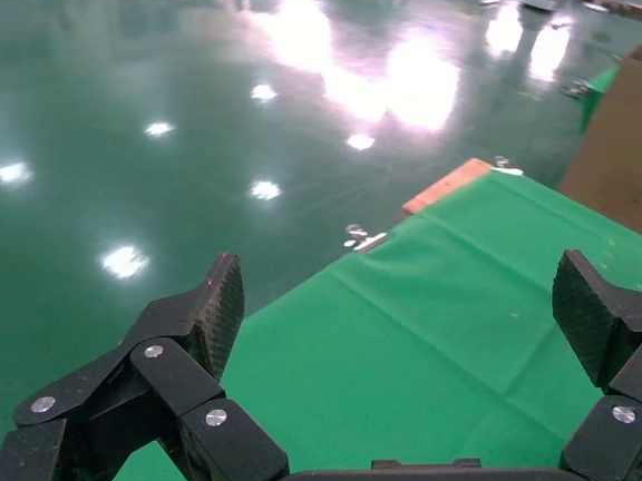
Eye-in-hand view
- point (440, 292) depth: 79.6 centimetres
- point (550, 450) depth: 59.1 centimetres
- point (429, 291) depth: 79.5 centimetres
